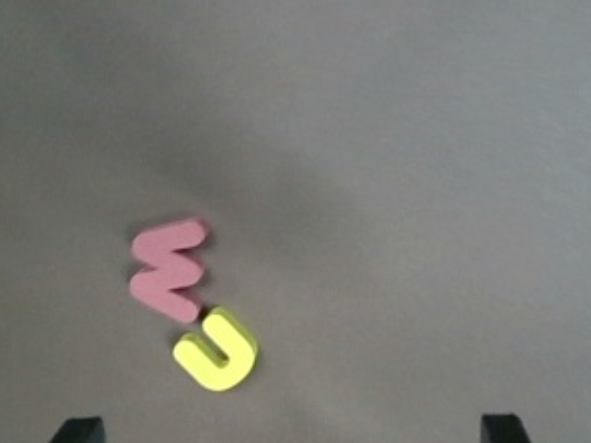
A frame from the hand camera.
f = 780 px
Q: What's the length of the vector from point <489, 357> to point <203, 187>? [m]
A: 0.115 meters
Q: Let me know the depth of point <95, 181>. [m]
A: 0.271 meters
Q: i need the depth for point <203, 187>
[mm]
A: 267 millimeters
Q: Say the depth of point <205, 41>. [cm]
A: 25.5 centimeters
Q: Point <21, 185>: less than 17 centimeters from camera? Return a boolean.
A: false
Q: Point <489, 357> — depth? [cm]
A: 27.0 centimeters
